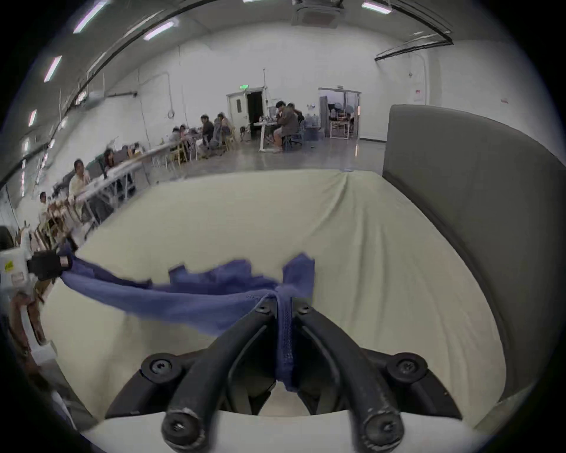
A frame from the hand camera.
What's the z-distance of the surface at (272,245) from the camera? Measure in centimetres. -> 51.4
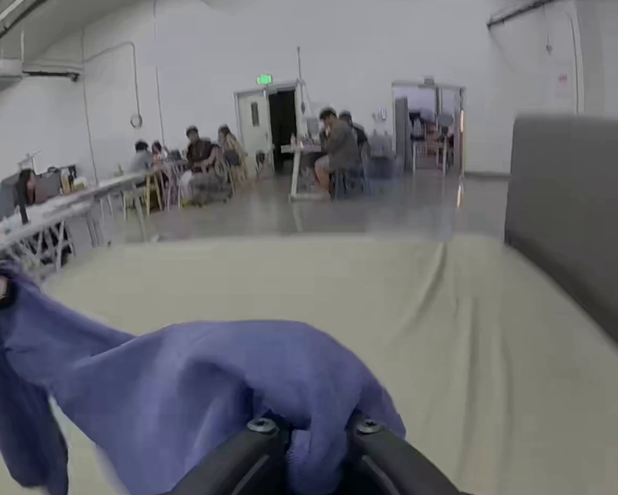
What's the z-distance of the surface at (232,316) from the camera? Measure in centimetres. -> 71.8
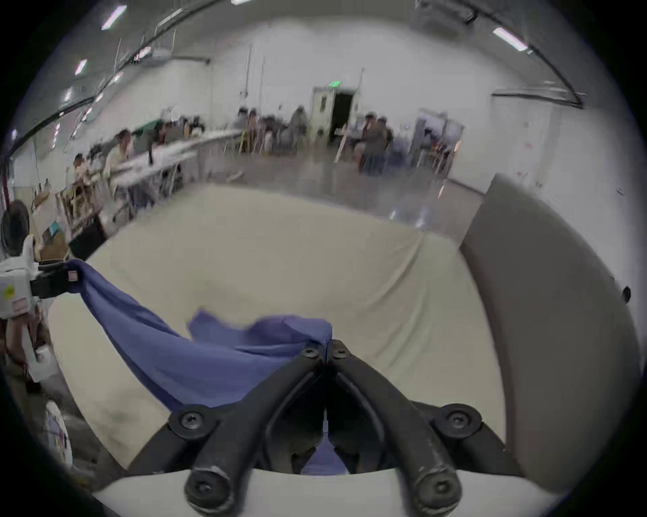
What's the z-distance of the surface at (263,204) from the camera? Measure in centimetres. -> 104.3
